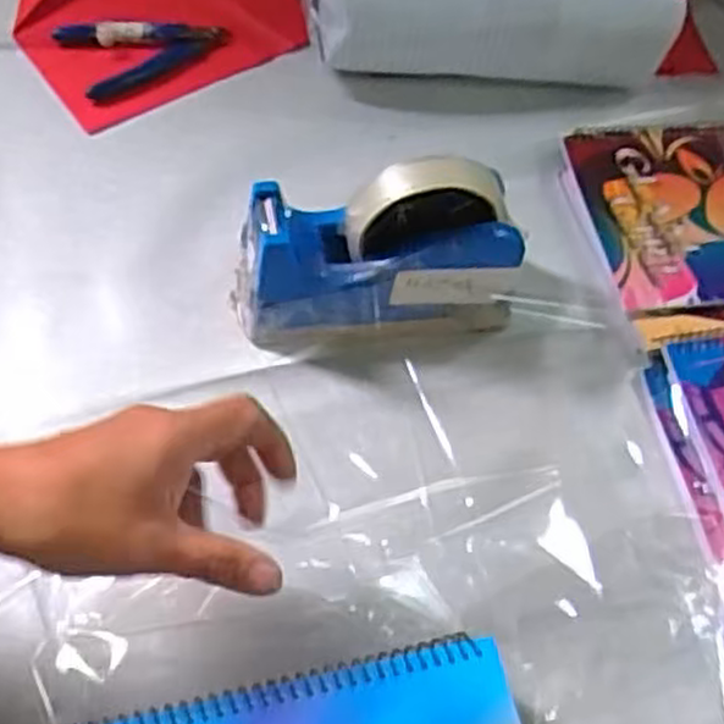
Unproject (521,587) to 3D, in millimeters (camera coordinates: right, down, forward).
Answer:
(83, 117, 469)

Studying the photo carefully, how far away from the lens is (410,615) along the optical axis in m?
0.460

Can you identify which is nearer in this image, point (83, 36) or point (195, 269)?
point (195, 269)

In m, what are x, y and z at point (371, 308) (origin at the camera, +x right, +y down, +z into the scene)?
(0.005, -0.032, 0.520)

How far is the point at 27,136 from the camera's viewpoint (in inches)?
23.17

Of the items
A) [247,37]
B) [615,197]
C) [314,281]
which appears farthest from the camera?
[247,37]

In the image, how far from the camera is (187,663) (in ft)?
1.434

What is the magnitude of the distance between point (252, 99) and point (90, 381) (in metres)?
0.252

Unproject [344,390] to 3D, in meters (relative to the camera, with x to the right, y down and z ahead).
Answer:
(-0.010, 0.016, 0.522)

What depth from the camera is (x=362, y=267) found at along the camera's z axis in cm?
49.7

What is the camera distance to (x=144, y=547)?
34.1 cm

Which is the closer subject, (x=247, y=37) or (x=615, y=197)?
(x=615, y=197)

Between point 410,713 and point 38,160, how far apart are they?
0.416 m

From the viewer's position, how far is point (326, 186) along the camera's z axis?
0.612 metres

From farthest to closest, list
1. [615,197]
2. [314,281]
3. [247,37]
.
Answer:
[247,37], [615,197], [314,281]

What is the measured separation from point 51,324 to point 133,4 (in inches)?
11.33

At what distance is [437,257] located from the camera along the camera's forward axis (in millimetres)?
491

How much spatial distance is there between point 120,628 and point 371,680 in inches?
5.26

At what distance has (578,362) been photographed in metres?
0.546

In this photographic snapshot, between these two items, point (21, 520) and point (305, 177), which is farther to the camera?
point (305, 177)

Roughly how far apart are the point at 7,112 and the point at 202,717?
43.1 centimetres

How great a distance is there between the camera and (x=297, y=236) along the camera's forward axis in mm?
491

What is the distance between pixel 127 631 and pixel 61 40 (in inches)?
16.68
